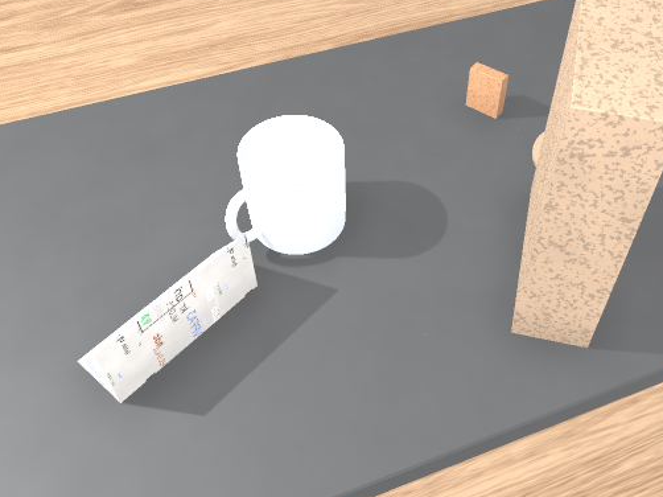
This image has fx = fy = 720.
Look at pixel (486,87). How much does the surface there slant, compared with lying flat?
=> 90°
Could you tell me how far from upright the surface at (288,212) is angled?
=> 0°
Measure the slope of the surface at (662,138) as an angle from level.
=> 90°
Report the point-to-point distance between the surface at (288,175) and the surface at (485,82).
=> 244 millimeters
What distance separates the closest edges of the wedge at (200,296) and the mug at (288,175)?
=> 7 millimeters
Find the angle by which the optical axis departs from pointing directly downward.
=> 39°
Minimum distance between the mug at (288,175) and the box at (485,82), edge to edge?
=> 204 millimeters
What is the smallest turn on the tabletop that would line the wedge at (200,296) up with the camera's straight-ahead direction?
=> 45°
